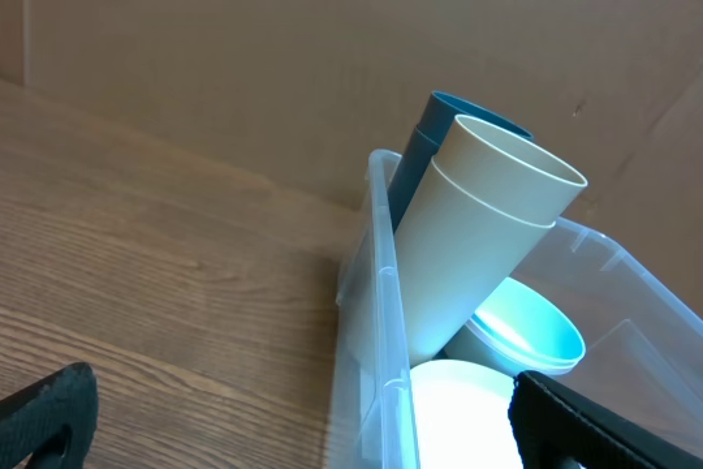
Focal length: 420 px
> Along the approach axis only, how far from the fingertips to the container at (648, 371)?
7.7 inches
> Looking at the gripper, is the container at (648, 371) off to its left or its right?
right
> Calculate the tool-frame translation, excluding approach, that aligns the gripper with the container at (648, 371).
right: 11.3 inches, then down: 7.3 inches
